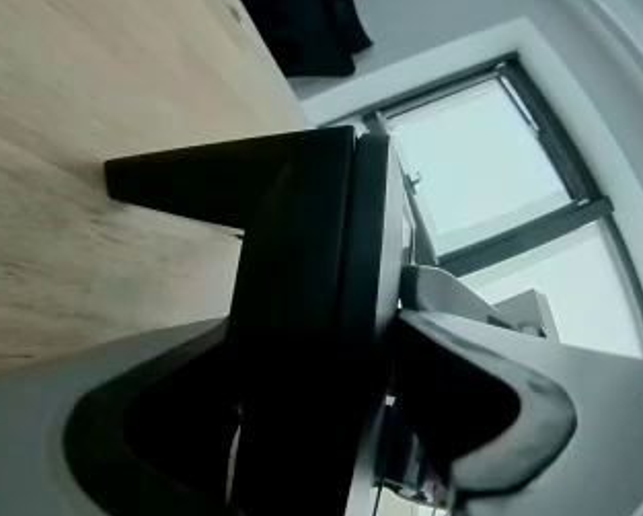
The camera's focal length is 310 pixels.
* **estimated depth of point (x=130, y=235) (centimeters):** 11.0
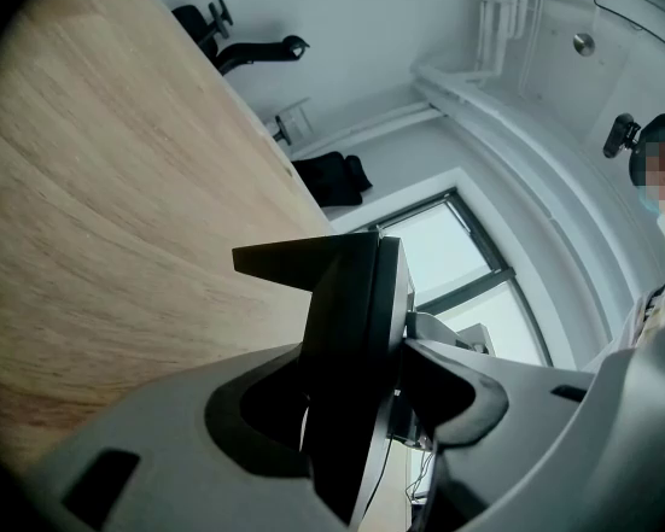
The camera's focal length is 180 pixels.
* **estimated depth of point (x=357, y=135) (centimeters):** 141.4
